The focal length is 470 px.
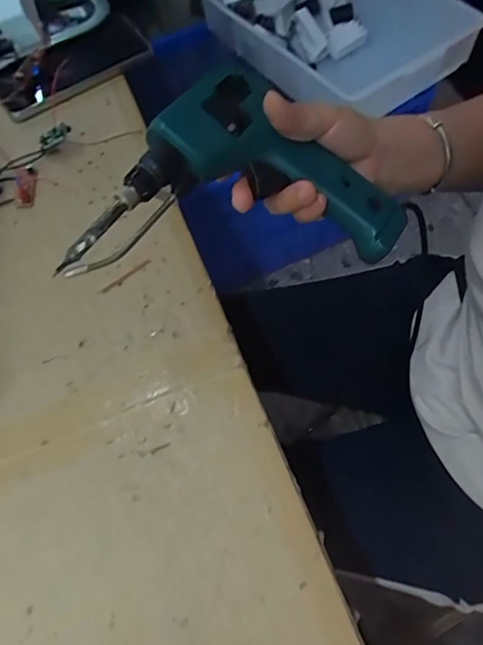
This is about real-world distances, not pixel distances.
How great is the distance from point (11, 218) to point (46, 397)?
0.179 m

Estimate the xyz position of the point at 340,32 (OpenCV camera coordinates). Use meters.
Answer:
(0.206, -0.602, 0.986)

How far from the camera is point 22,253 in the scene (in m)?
0.425

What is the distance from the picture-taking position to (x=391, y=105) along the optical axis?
36.23 inches

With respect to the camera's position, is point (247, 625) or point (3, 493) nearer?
point (247, 625)

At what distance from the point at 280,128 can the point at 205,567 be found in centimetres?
27.8

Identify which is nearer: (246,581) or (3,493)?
(246,581)

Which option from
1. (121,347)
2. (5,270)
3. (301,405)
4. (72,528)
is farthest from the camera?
(301,405)

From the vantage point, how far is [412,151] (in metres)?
0.347

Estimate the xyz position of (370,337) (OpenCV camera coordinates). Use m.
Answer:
(0.159, 0.018, 0.583)

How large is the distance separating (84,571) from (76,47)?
48.8cm

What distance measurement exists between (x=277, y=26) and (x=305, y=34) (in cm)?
7.1

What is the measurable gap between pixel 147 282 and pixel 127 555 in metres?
0.199

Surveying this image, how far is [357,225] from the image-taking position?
32.1cm

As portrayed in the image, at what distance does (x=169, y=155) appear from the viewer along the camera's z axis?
284mm

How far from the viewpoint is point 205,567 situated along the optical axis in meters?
0.293

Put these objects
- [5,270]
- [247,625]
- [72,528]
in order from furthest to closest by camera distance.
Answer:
1. [5,270]
2. [72,528]
3. [247,625]

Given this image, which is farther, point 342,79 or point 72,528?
point 342,79

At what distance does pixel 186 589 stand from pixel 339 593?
92 mm

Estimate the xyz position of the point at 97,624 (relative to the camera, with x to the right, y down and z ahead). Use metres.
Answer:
(-0.087, 0.182, 0.286)

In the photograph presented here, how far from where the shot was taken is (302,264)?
4.183ft

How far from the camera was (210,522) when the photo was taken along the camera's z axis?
0.303m

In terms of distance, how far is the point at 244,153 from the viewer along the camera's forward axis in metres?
0.300
